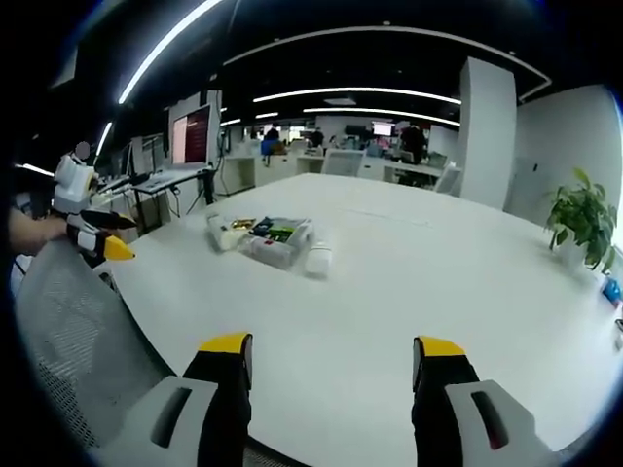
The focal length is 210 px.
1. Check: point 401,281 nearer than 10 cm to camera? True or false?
false
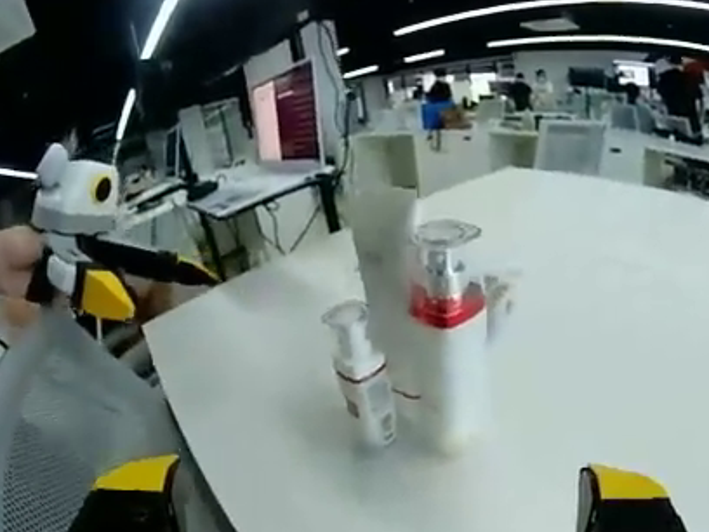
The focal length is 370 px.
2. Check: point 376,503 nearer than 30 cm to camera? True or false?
true
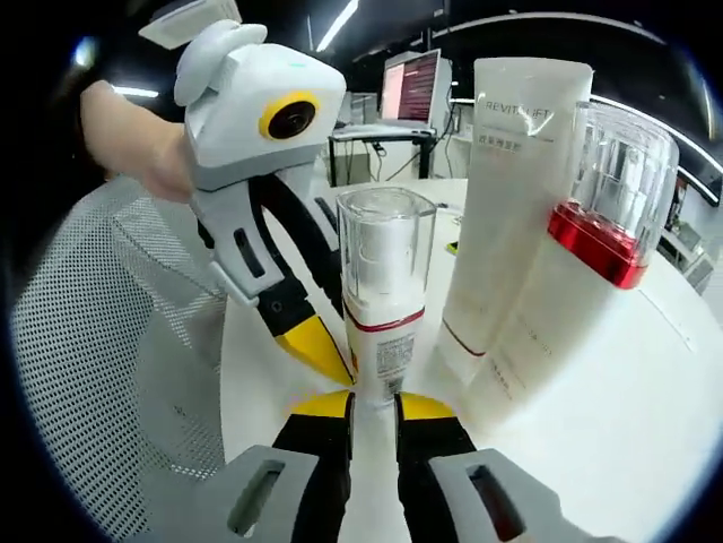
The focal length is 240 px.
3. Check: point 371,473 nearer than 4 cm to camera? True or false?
false
